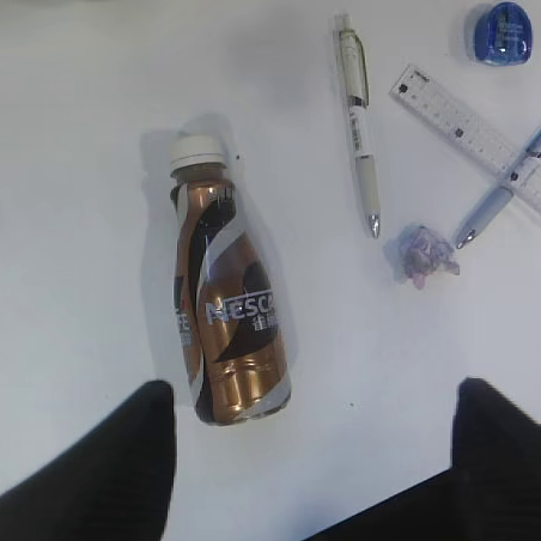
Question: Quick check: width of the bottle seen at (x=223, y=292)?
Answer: The bottle seen at (x=223, y=292) is roughly 2.0 inches across.

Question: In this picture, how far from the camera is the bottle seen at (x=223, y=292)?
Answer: The depth of the bottle seen at (x=223, y=292) is 12.7 inches.

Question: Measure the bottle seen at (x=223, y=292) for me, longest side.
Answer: Physically, the bottle seen at (x=223, y=292) is about 6.4 inches in length.

